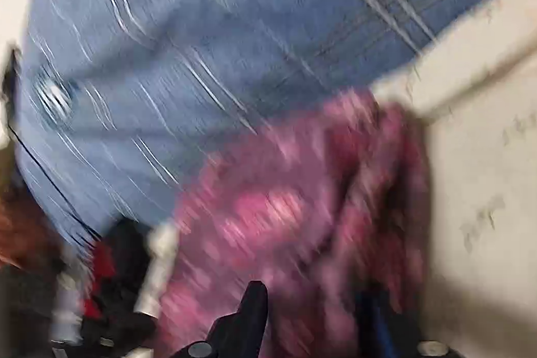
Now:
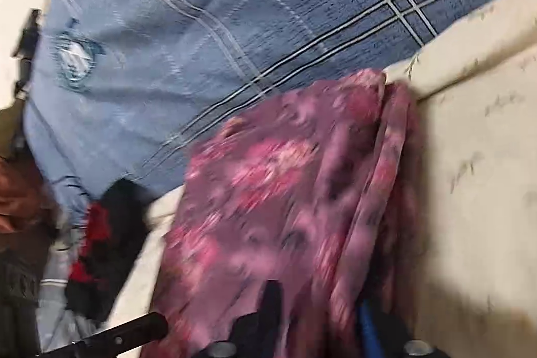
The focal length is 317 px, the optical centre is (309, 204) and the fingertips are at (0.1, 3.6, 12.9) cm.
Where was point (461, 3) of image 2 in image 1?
[461, 0]
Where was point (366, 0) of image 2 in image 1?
[350, 10]
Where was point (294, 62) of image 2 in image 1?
[277, 87]
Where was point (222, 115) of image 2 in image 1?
[208, 149]
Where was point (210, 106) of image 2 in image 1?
[194, 141]
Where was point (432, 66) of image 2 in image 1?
[434, 81]
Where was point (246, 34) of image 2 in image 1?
[220, 63]
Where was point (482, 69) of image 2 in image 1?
[495, 77]
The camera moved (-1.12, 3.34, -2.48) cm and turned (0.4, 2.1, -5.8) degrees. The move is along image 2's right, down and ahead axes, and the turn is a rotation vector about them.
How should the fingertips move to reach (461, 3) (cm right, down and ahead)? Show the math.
Match in image 1: (461, 0)
Lens distortion: too large to triangulate
Depth ≈ 17.5 cm
Right of the camera ≈ 11.0 cm
Down from the camera ≈ -14.6 cm
From the fingertips = (right, down, depth) − fingertips = (11.0, -14.6, 17.5) − (0.1, 3.6, 12.9) = (10.9, -18.2, 4.6) cm
Between the fingers? no
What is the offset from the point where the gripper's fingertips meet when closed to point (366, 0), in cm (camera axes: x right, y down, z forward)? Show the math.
Match in image 1: (350, 10)
Lens distortion: too large to triangulate
Depth ≈ 20.0 cm
Right of the camera ≈ 4.3 cm
Down from the camera ≈ -15.4 cm
From the fingertips = (right, down, depth) − fingertips = (4.3, -15.4, 20.0) − (0.1, 3.6, 12.9) = (4.2, -19.0, 7.1) cm
Between the fingers? no
